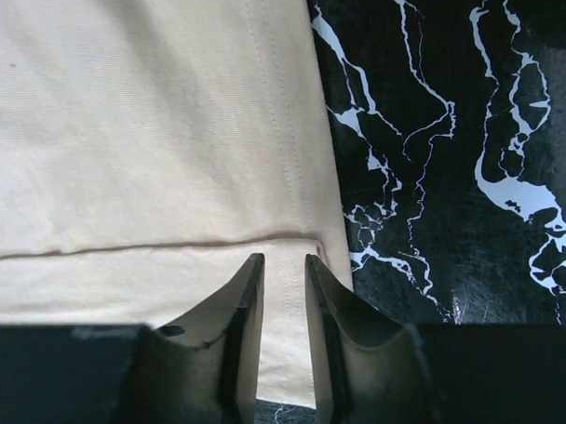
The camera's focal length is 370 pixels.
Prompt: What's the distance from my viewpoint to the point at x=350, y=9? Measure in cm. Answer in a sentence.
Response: From where the picture was taken, the point at x=350, y=9 is about 12.3 centimeters away.

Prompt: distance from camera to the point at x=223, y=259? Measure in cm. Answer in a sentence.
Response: From the viewpoint of this photo, the point at x=223, y=259 is 19.6 centimeters away.

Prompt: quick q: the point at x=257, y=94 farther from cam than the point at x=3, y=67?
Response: No.

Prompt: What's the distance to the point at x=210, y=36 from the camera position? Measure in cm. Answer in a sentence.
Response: Measured from the camera, the point at x=210, y=36 is 14.2 centimeters away.

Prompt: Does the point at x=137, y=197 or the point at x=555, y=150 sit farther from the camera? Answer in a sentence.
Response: Comparing how far the point at x=137, y=197 and the point at x=555, y=150 are from the camera, the farther is the point at x=137, y=197.

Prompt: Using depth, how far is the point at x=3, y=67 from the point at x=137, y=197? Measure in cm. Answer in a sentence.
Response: Between the point at x=3, y=67 and the point at x=137, y=197, the distance is 8.9 centimeters.

